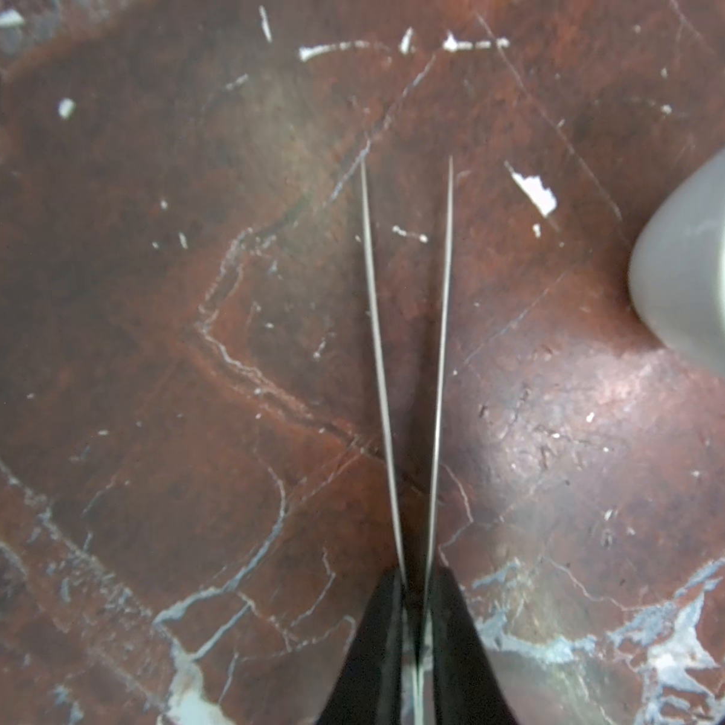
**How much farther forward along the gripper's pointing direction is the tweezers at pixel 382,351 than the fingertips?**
Around 0.021 metres

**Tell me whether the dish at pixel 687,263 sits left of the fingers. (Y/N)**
N

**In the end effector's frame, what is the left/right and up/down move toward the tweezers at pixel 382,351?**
Left 0.007 metres, then up 0.049 metres

